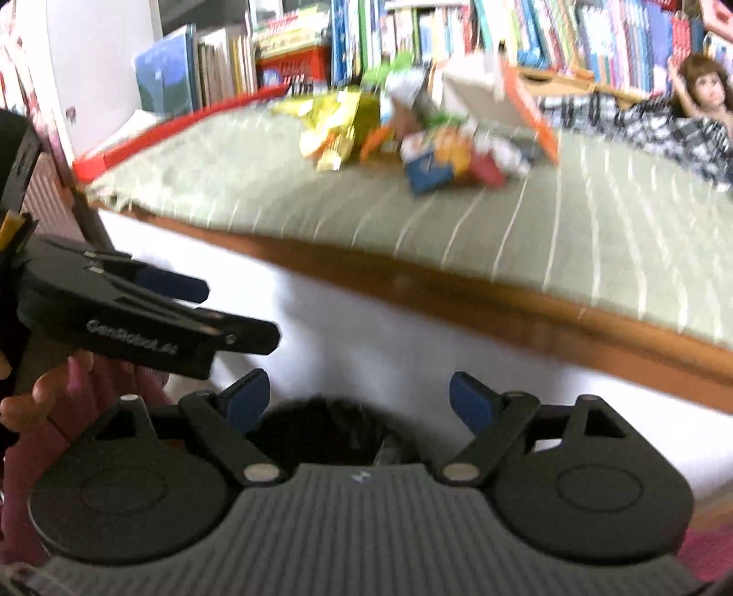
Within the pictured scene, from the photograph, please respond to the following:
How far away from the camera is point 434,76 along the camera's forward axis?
307mm

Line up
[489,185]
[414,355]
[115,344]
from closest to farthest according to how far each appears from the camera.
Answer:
[115,344], [489,185], [414,355]

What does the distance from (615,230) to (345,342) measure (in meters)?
0.29

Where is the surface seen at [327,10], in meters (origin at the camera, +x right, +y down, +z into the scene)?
(-0.085, -0.691, 0.627)

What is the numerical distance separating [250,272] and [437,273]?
0.874 ft

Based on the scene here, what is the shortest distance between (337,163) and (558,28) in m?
0.65

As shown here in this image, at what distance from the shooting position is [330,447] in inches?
16.84

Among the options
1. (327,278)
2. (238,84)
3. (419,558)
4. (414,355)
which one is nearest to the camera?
(419,558)

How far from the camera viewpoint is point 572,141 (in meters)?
0.34

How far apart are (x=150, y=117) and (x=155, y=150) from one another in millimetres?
249

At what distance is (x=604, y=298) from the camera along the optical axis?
0.15 m

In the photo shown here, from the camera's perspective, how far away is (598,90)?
1.545 ft

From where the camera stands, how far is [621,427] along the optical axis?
2.42 inches

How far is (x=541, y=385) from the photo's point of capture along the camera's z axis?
255 mm

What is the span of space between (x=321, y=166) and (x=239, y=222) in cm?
10.2

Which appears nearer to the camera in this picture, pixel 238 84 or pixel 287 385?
pixel 287 385

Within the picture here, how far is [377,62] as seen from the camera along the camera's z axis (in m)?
0.70

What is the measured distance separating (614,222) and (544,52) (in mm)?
609

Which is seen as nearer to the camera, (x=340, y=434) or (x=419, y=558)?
(x=419, y=558)

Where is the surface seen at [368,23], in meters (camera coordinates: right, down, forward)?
(0.015, -0.643, 0.633)

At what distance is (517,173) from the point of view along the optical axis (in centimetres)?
26.7

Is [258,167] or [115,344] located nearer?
[115,344]

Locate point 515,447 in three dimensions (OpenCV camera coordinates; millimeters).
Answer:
(34, 35, 65)
